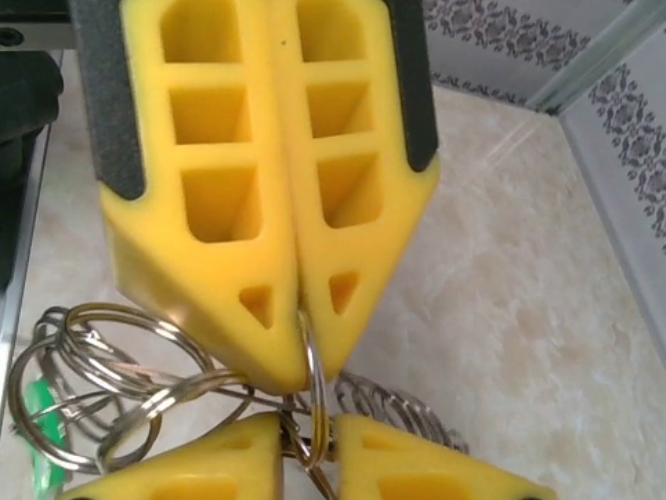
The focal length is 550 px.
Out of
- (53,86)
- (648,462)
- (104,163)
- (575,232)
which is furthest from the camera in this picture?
(575,232)

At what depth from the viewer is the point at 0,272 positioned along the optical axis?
38.7 centimetres

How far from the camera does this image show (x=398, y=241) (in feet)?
0.276

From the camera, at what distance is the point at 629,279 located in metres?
0.741

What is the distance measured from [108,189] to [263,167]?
0.021 metres

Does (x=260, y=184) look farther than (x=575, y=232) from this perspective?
No

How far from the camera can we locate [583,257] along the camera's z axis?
71.5 centimetres

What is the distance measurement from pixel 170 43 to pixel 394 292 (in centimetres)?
48.8

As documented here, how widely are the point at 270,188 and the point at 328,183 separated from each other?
0.52 inches

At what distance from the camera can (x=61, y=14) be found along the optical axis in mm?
105

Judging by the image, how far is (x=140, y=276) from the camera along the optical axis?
0.253ft

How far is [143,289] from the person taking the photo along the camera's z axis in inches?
3.16

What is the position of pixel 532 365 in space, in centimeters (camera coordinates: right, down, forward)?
(21.0, 12.1, 58.5)

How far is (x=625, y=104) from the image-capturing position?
80.9cm

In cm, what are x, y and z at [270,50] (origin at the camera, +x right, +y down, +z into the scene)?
(-0.9, -2.8, 7.5)

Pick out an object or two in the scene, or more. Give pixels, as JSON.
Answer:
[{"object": "small green tag", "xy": [49, 473]}]

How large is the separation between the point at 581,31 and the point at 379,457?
0.879 meters
